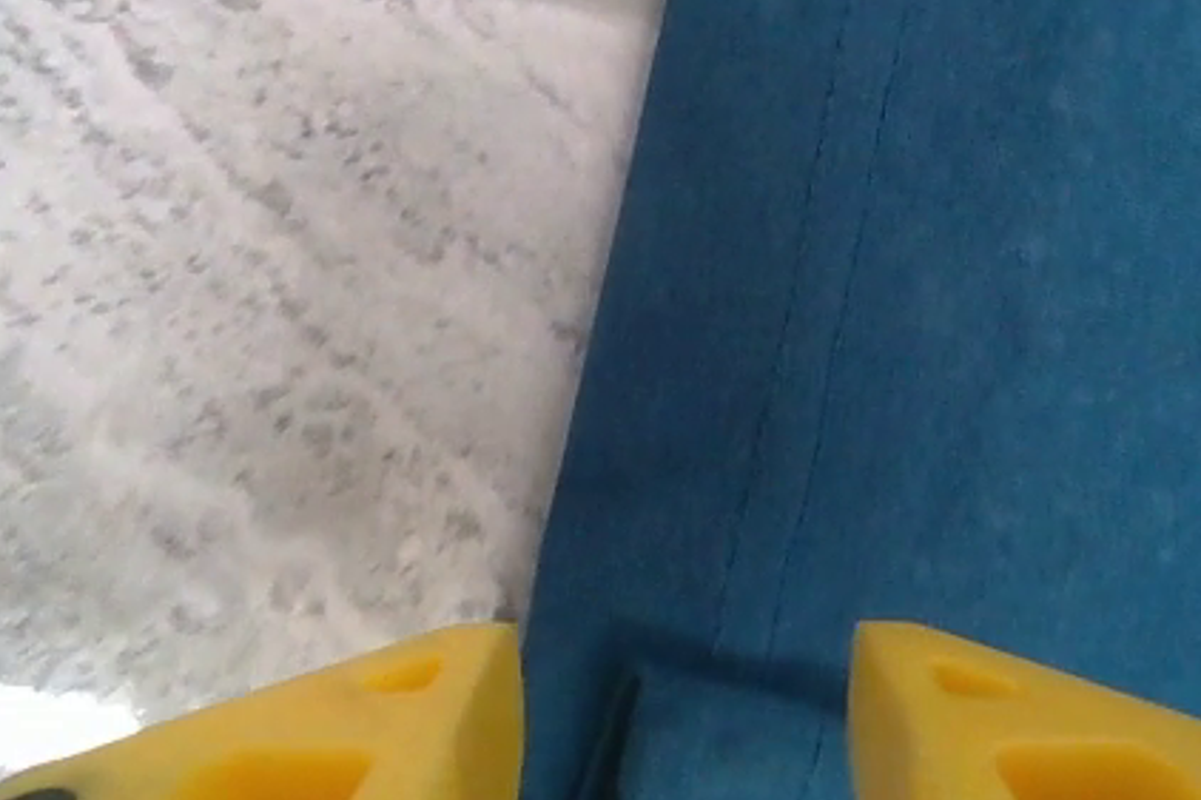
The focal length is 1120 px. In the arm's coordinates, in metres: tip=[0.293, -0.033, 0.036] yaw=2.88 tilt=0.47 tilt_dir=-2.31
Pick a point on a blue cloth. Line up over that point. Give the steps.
Blue cloth: at (1082, 306)
Where the gripper would land: (635, 601)
Error right in the picture ≈ 0.050 m
Error up in the picture ≈ 0.030 m
Picture right, in the arm's axes = (cos(yaw), sin(yaw)) = (cos(2.88), sin(2.88)) = (-0.966, 0.259)
Picture up, in the arm's axes = (-sin(yaw), cos(yaw)) = (-0.259, -0.966)
Move = error right × picture right + error up × picture up = 0.050 × (-0.966, 0.259) + 0.030 × (-0.259, -0.966) = (-0.056, -0.016) m
Goal = tip + move = (0.293, -0.033) + (-0.056, -0.016) = (0.237, -0.049) m
Length of the move = √((-0.056)² + (-0.016)²) = 0.058 m
Already lined up (within 0.02 m)? 0.058 ≥ 0.02, so no
